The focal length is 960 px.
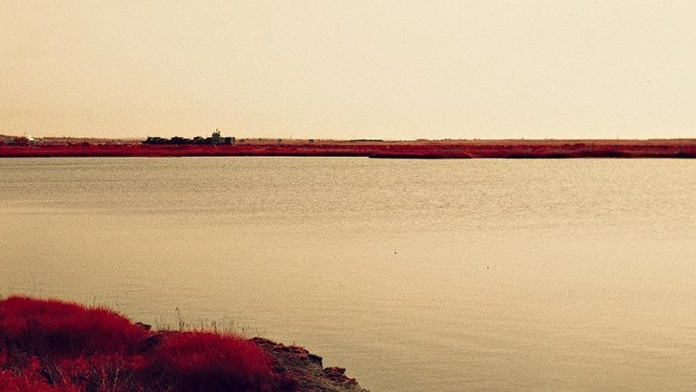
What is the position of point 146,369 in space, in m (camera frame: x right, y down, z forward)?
(-3.93, 3.38, 18.57)

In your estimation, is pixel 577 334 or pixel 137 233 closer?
pixel 577 334

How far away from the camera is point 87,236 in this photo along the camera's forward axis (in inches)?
1856

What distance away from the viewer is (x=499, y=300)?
30392mm

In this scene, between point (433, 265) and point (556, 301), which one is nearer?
point (556, 301)

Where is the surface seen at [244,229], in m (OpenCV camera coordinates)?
(-5.57, 1.78, 50.95)

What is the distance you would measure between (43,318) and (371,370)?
7.56 meters

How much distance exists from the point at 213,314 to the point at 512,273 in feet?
43.1

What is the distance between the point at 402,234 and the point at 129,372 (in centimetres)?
3326

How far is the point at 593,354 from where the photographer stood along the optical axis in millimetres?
23437

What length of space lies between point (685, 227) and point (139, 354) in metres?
41.3

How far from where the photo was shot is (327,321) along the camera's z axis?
2727cm

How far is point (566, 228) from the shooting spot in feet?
177

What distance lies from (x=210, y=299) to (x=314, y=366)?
1056cm

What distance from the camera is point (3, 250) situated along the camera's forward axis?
41049 millimetres

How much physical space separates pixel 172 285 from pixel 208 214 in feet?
93.5

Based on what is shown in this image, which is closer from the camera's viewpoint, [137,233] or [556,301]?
[556,301]

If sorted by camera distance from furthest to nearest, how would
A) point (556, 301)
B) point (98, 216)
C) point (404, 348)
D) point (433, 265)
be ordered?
point (98, 216)
point (433, 265)
point (556, 301)
point (404, 348)

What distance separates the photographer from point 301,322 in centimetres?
2685

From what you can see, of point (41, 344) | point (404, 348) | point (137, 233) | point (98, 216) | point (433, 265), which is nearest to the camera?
point (41, 344)

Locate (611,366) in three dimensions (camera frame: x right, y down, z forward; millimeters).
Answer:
(5724, 3738, 22205)

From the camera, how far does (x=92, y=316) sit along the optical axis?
71.3 feet

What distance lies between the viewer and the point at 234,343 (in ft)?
63.2
